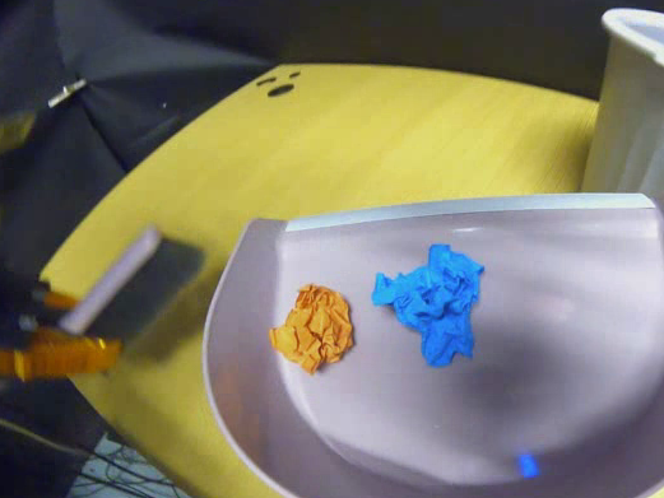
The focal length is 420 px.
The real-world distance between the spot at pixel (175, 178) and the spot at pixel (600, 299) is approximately 64 cm.
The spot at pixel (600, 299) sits 13 cm from the camera.
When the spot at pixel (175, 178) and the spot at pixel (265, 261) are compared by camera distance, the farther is the spot at pixel (175, 178).
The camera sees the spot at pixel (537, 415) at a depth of 12 cm.
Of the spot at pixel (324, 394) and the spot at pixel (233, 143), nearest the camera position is the spot at pixel (324, 394).
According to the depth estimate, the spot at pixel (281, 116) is 65 cm from the camera.
